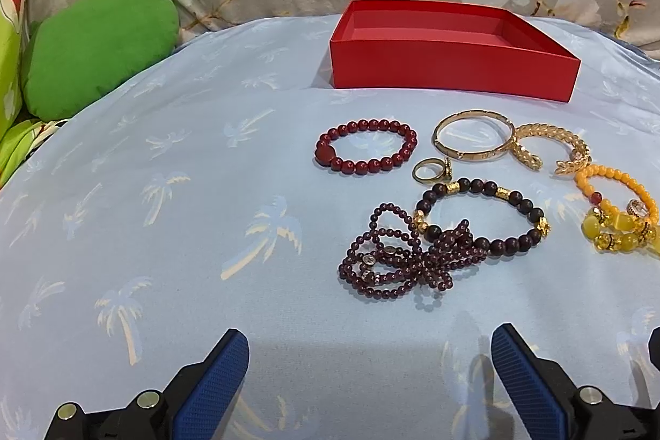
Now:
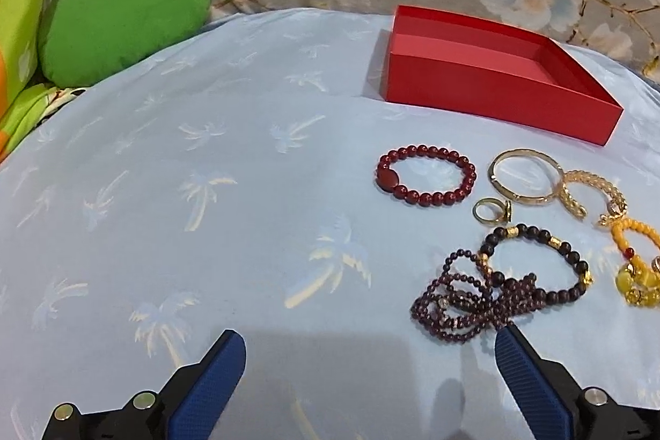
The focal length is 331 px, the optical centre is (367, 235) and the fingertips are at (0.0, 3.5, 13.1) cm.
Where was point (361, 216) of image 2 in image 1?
[299, 192]
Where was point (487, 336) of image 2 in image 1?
[422, 292]
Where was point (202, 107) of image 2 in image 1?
[165, 119]
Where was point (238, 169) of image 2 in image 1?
[193, 167]
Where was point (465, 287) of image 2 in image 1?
[394, 243]
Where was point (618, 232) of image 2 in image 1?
[582, 179]
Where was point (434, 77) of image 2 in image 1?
[377, 57]
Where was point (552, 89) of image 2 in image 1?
[501, 50]
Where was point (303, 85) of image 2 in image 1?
[257, 86]
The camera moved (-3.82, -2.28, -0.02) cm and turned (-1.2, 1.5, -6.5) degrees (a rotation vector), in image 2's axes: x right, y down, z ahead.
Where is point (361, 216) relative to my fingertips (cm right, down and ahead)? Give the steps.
In image 1: (299, 192)
Lens distortion: small
Corrected for the turn = (299, 192) rotated by (1.2, -1.5, 6.5) degrees = (295, 177)
Disparity in x = 295 - 361 = -66 px
Pixels from centre = 295 - 367 = -72 px
Depth = (focal length × move right - pixels from centre × move ahead) / disparity = (331 × (-3.82) - (-72) × (-0.02)) / (-66) = (-1264.42 - 1.44) / (-66) = -1265.86 / (-66) = 19.2 cm
Right of the camera = (x - centre x) × depth / focal length = (361 - 367) × 19.2 / 331 = -0.3 cm
Down from the camera = (y - centre y) × depth / focal length = (216 - 235) × 19.2 / 331 = -1.1 cm
From the fingertips = (right, down, depth) - fingertips = (-0.3, -1.1, 19.2) - (0.0, 3.5, 13.1) = (-0.3, -4.6, 6.1) cm
Between the fingers? no
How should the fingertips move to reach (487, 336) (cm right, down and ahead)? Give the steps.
In image 1: (422, 292)
Lens distortion: too large to triangulate
Estimated depth ≈ 14.1 cm
Right of the camera ≈ 5.5 cm
Down from the camera ≈ 4.6 cm
From the fingertips = (right, down, depth) - fingertips = (5.5, 4.6, 14.1) - (0.0, 3.5, 13.1) = (5.5, 1.1, 1.0) cm
Between the fingers? no
